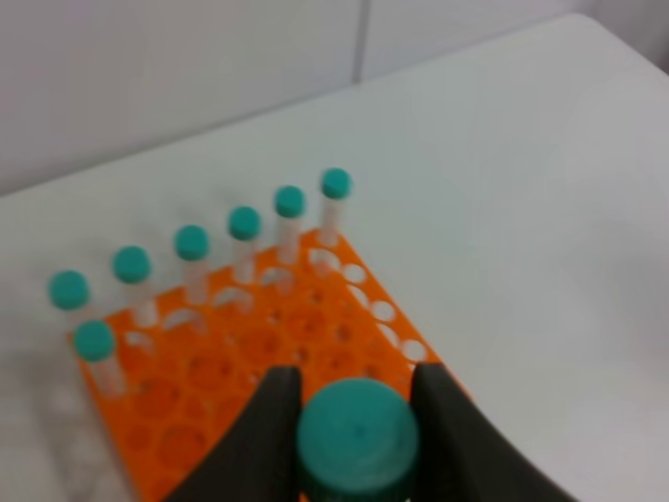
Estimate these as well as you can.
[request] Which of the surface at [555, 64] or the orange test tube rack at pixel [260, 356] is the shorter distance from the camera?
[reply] The orange test tube rack at pixel [260, 356].
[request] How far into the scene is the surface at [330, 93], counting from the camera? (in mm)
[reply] 641 millimetres.
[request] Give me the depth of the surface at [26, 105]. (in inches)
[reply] 18.9 inches.
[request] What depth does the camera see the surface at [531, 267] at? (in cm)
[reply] 52.0 centimetres.
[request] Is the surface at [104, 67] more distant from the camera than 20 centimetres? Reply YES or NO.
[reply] YES.
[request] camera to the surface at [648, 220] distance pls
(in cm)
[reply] 56.5 centimetres.
